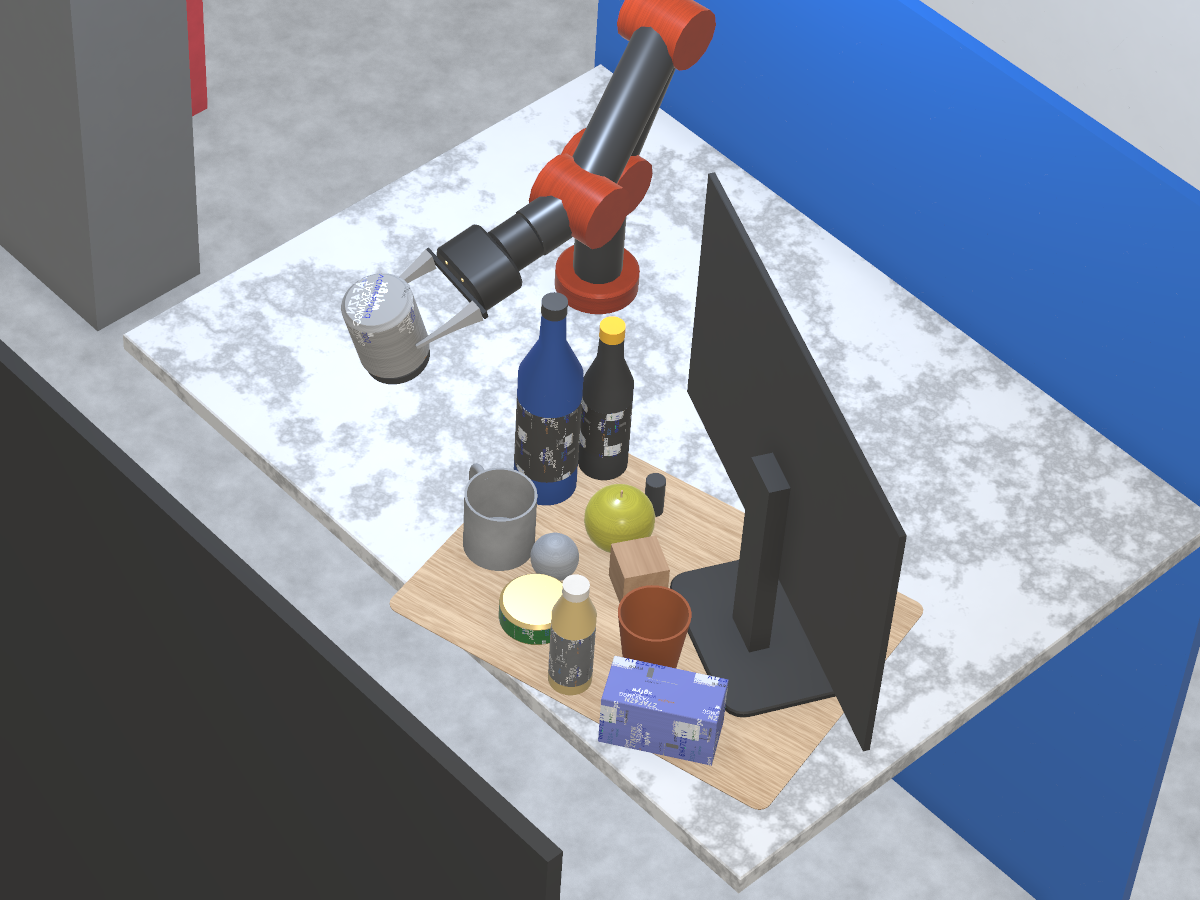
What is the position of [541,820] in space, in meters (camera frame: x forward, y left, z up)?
(4.807, 0.083, -0.528)

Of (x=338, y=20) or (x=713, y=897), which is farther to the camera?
(x=338, y=20)

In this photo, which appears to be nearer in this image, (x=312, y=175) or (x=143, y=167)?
(x=143, y=167)

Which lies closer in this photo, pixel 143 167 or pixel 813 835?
pixel 813 835

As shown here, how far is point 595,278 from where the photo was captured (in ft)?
13.81

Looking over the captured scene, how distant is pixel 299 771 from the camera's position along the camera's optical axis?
142.20 inches

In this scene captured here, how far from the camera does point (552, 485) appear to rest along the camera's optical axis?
13.051 feet

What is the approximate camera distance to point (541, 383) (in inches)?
152.05

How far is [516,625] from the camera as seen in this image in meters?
3.83

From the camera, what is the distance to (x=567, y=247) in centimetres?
431.1

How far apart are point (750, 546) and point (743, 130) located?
818 millimetres

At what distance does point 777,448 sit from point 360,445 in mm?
612

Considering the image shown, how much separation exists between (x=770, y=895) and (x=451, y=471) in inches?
39.89

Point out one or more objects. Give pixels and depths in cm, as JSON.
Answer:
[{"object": "monitor", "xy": [795, 500], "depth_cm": 365.6}, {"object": "bottle", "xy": [549, 407], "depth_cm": 388.0}]

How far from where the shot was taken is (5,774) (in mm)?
4342

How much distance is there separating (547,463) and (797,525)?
40.0cm

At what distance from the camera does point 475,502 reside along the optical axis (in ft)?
12.94

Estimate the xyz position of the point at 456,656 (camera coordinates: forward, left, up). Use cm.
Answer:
(500.6, 21.3, -30.7)
